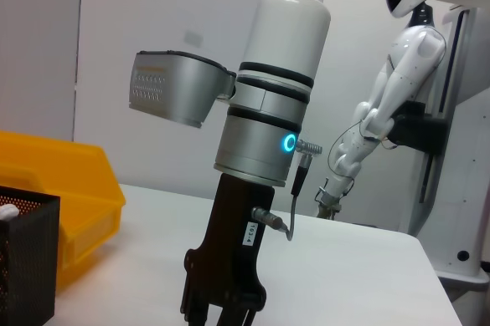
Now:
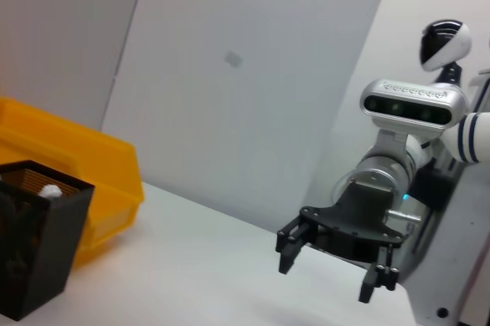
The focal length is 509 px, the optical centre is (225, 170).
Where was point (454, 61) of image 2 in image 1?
[423, 1]
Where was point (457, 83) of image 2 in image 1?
[430, 23]
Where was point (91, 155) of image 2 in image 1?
[60, 167]
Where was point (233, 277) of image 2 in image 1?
hidden
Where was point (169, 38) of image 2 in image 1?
[123, 31]
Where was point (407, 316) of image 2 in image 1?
[425, 265]
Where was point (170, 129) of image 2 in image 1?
[144, 126]
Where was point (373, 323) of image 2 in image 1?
[391, 280]
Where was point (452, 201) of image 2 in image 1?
[449, 142]
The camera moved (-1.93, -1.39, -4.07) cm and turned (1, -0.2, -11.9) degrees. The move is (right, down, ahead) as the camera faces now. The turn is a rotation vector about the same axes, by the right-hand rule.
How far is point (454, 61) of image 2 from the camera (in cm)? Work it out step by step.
Same point in image 1: (423, 1)
Lens distortion: small
Without the rotation = (423, 1) rotated by (-1, 0.2, 11.9) degrees = (454, 55)
Parallax in y = 55 - 61 = -6 px, too small to triangulate
Depth by eye: about 204.6 cm
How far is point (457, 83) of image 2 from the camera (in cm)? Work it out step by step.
Same point in image 1: (430, 23)
Lens distortion: small
Without the rotation = (430, 23) rotated by (-1, 0.2, 11.9) degrees = (456, 78)
Parallax in y = 78 - 83 = -5 px, too small to triangulate
Depth by eye: about 202.3 cm
